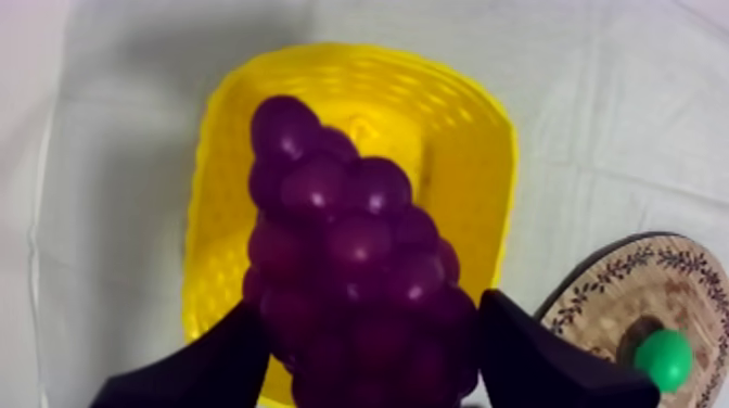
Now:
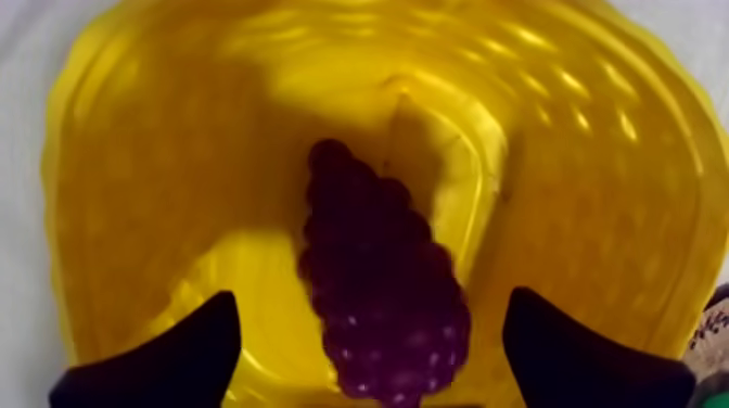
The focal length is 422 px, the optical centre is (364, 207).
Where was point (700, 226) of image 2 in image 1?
[502, 148]
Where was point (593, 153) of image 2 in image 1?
[459, 136]
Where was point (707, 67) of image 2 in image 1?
[561, 88]
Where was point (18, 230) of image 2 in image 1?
[106, 224]
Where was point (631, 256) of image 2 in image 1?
[481, 180]
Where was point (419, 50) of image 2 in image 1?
[366, 99]
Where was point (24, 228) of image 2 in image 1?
[111, 222]
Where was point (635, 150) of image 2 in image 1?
[472, 125]
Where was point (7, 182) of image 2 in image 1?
[101, 189]
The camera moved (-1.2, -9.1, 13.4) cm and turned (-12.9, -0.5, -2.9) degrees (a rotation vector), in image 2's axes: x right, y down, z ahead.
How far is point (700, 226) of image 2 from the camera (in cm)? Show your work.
Same point in image 1: (502, 148)
Lens distortion: too large to triangulate
Estimated depth: about 9.7 cm
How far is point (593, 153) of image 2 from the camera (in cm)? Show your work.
Same point in image 1: (459, 136)
Lens distortion: too large to triangulate
Estimated depth: about 14.1 cm
